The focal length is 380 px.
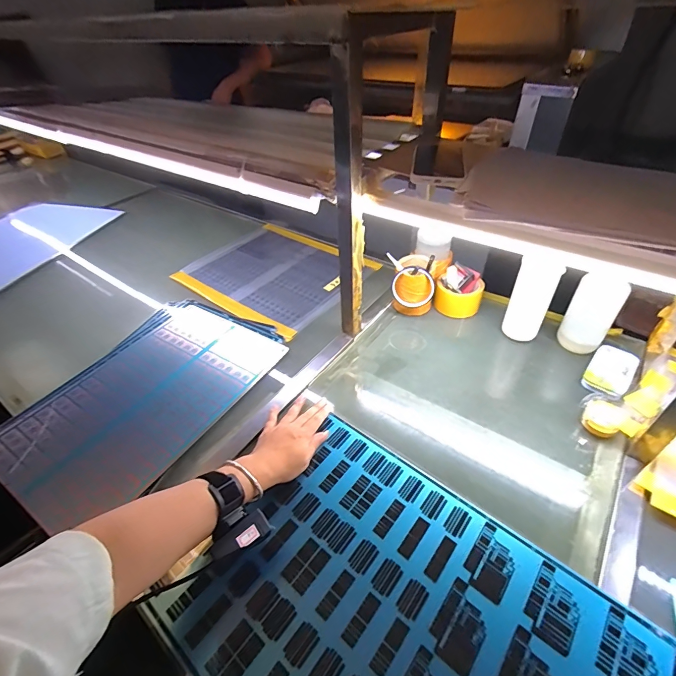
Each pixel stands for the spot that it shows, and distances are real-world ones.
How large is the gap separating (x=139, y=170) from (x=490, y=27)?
57.49 inches

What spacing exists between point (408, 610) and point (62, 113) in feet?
3.729

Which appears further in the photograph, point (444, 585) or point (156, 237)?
point (156, 237)

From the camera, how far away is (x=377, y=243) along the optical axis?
39.10 inches

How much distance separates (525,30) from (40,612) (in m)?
2.161

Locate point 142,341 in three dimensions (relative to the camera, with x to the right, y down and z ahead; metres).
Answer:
(-0.387, 0.006, 0.743)

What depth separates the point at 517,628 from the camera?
411mm

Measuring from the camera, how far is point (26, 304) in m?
0.903

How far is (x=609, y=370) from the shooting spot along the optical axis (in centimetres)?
63.9

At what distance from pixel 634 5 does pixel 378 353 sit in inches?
71.87

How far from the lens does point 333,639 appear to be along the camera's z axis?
40.9 cm

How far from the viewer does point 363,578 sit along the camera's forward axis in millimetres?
450

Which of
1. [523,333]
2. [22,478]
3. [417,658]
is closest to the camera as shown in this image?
[417,658]

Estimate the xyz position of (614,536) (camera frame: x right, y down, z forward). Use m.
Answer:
(0.356, 0.255, 0.483)

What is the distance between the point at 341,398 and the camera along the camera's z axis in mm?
655

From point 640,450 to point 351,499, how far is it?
424 mm

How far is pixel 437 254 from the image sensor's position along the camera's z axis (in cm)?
82.2

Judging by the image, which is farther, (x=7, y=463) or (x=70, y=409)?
(x=70, y=409)

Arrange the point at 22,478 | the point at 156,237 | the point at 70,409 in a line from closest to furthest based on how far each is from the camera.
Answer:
the point at 22,478 → the point at 70,409 → the point at 156,237

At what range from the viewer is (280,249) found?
3.380 ft

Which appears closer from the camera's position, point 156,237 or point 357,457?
point 357,457

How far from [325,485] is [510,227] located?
433 mm

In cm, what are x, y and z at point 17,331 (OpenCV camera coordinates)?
(-77.7, -1.6, 91.1)
